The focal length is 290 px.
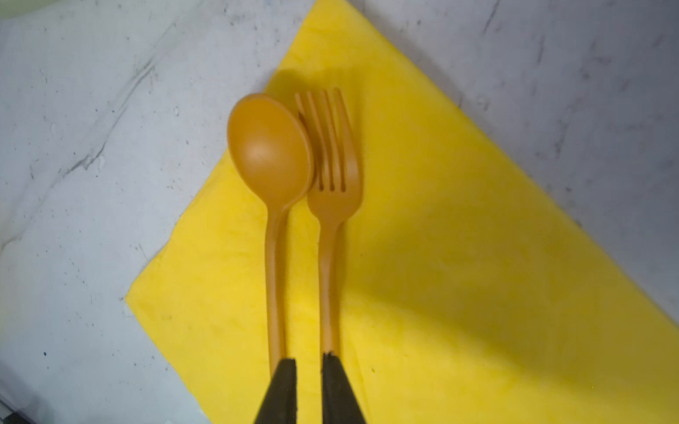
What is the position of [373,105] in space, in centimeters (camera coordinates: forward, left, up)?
(10.9, -1.2, 3.7)

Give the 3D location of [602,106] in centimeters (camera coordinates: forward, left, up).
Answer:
(9.2, -7.3, 2.8)

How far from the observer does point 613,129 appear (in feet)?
0.30

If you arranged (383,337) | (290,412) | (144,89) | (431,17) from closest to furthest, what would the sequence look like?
(290,412) → (431,17) → (383,337) → (144,89)

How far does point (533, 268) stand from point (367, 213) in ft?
0.18

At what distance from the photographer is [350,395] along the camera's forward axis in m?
0.08

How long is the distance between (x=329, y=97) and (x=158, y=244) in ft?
0.44

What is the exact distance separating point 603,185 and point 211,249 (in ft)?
0.51

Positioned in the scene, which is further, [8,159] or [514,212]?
[8,159]

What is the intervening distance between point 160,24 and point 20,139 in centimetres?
17.5

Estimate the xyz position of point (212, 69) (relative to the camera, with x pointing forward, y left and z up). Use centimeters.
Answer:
(13.2, 6.1, 6.3)

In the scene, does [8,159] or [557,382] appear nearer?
[557,382]

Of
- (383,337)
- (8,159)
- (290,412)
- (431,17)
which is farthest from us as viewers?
(8,159)

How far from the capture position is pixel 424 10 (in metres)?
0.10

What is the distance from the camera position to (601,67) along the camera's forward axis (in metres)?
0.09

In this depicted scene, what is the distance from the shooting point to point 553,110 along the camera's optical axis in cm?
9.6

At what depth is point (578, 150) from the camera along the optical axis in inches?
3.77

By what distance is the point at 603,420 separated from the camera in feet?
0.34

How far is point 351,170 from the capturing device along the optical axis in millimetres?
113

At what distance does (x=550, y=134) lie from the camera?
0.10m

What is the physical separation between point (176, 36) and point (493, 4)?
13.5 cm

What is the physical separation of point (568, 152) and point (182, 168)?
162mm

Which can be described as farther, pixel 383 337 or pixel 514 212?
pixel 383 337
